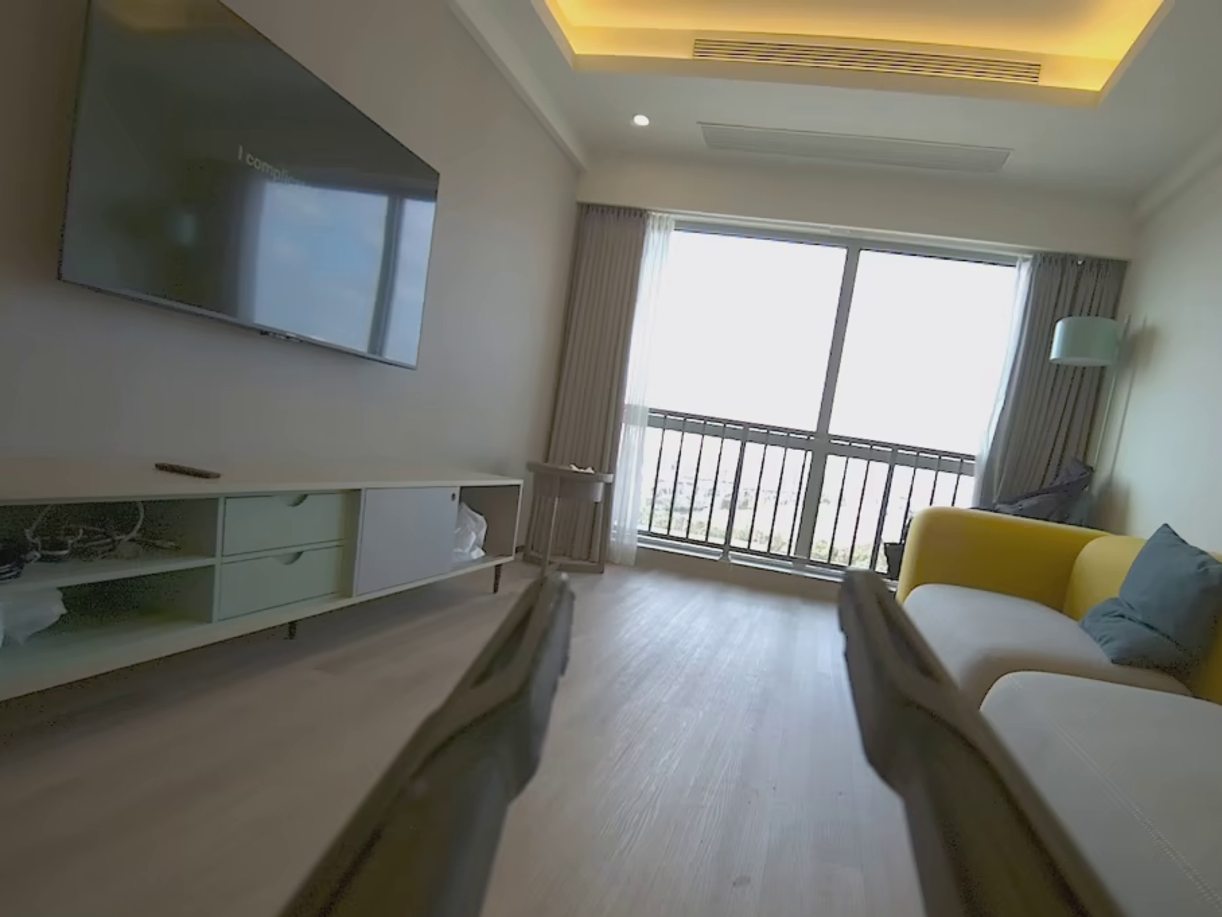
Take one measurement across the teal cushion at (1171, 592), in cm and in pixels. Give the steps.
Real size ≈ 31.2 cm
Opposite edges: (1126, 664), (1198, 550)
Size in pixels = √((1198 - 1126)² + (664 - 550)²) = 135 px
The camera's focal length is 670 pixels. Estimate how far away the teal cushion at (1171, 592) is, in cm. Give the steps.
Depth = focal length · real size / size in pixels = 670 · 31.2 / 135 = 154.8 cm
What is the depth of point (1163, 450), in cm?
244.0
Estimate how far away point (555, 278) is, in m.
3.377
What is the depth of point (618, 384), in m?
3.424
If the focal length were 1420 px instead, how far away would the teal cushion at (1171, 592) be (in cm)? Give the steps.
Depth = focal length · real size / size in pixels = 1420 · 31.2 / 135 = 328.2 cm
